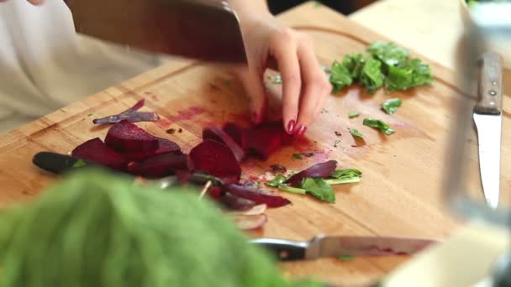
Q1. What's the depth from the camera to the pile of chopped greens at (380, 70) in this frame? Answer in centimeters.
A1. 113.6 centimeters.

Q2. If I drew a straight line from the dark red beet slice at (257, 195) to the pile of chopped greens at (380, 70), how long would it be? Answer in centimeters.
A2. 25.6 centimeters.

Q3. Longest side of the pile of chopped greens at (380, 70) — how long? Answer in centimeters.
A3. 10.7 centimeters.

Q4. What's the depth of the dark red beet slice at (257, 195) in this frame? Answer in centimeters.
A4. 95.2 centimeters.

